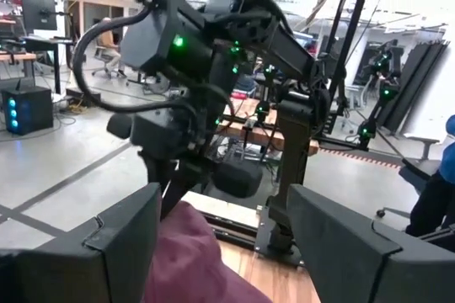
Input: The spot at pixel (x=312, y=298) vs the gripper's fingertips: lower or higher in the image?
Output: lower
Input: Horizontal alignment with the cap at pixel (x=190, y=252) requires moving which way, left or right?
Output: left
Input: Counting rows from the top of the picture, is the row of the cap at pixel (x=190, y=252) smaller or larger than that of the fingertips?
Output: larger
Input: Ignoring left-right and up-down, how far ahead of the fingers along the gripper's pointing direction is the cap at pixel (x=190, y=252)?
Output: 16.1 centimeters
